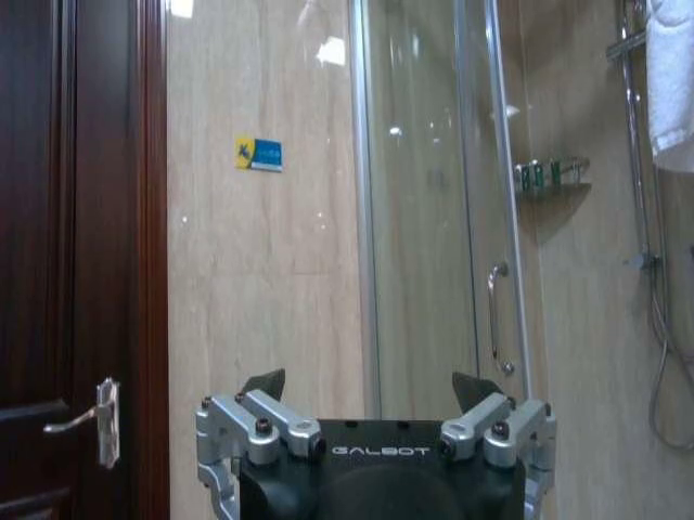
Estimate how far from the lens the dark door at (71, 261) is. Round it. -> 79 centimeters.
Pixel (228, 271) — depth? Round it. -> 85 centimeters.
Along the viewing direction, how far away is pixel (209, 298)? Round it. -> 82 centimeters.
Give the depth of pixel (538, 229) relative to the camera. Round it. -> 142 centimeters.
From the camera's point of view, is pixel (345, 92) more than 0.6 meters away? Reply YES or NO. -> YES.
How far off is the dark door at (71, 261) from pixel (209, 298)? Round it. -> 31 centimeters.
